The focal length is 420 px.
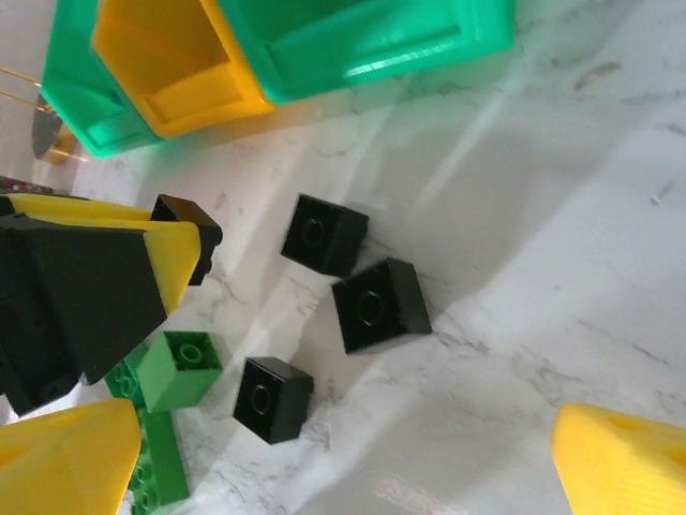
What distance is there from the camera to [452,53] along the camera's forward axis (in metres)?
0.153

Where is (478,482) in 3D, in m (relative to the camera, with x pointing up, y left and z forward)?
(-0.081, -0.050, 0.154)

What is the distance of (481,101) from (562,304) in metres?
0.089

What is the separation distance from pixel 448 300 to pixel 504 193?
0.048 m

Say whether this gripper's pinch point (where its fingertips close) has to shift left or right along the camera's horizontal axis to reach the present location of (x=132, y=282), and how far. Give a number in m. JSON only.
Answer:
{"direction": "left", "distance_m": 0.076}

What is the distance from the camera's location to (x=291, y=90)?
203mm

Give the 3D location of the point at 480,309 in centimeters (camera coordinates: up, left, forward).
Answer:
(-1.9, -5.3, 16.3)

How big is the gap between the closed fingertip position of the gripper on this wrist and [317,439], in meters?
0.124

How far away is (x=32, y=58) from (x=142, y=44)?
51.0cm

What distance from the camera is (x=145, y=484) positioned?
0.858 feet

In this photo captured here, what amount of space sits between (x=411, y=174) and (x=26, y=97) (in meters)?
0.694

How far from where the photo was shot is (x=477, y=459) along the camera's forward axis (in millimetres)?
156

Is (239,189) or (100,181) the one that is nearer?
(239,189)

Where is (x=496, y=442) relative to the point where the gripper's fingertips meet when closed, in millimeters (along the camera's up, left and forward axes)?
(-30, -55, 59)

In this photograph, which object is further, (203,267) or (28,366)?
(203,267)

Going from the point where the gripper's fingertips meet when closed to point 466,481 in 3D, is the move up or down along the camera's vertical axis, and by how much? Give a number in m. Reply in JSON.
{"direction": "down", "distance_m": 0.046}

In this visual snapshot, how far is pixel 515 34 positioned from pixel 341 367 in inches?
6.41

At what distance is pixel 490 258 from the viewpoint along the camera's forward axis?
164mm

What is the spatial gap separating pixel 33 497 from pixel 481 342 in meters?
0.140

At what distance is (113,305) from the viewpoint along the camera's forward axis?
0.146m

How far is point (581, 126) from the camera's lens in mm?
149

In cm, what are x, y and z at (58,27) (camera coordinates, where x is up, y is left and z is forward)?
(19.0, 23.2, 34.0)

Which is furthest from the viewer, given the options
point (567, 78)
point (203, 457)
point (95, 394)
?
point (95, 394)

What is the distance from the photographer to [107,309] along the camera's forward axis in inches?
5.73

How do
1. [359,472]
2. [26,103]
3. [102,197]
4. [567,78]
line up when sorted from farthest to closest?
[26,103]
[102,197]
[359,472]
[567,78]

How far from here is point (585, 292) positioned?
14.1cm

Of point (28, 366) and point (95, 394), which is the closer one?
point (28, 366)
